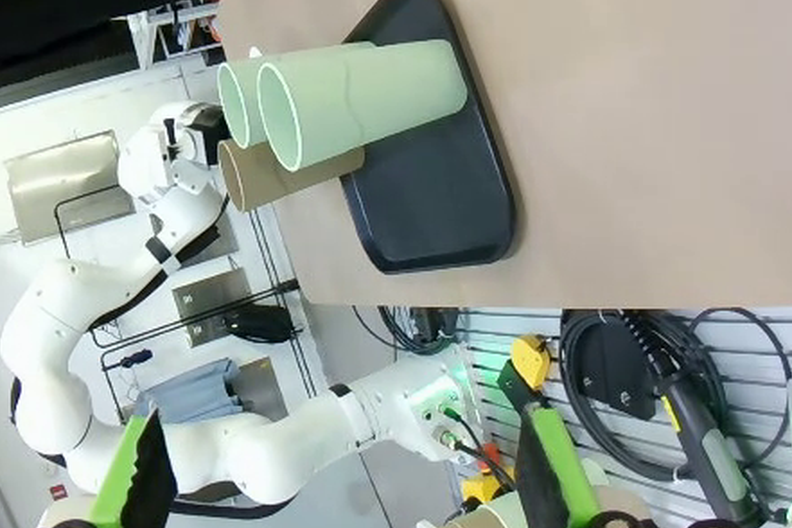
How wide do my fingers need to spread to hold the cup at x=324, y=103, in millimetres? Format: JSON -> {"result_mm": 72}
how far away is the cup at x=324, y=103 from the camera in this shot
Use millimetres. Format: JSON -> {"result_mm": 469}
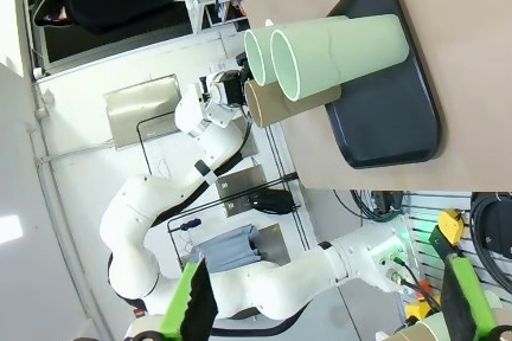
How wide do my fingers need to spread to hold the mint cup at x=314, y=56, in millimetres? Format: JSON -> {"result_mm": 72}
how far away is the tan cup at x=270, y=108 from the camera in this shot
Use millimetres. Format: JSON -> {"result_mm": 705}
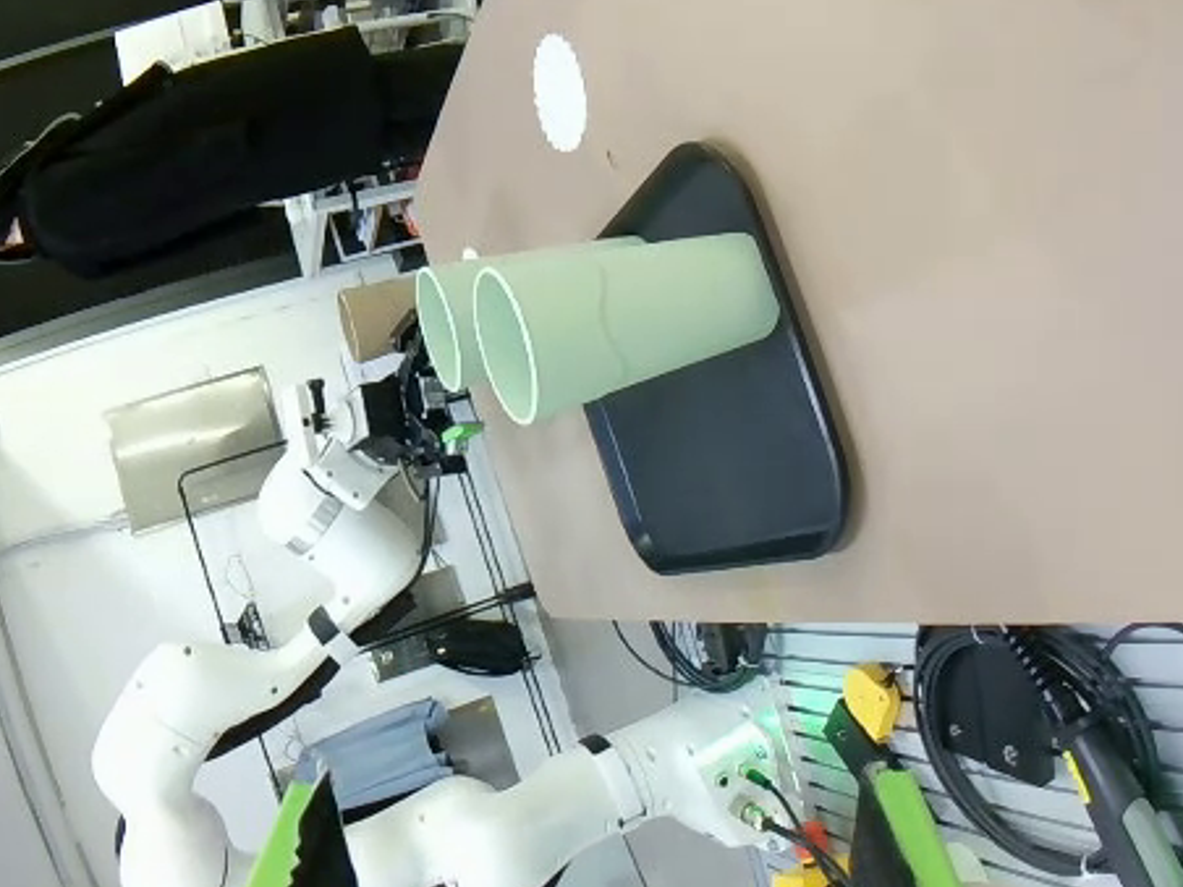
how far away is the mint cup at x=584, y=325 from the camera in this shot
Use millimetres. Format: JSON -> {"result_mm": 474}
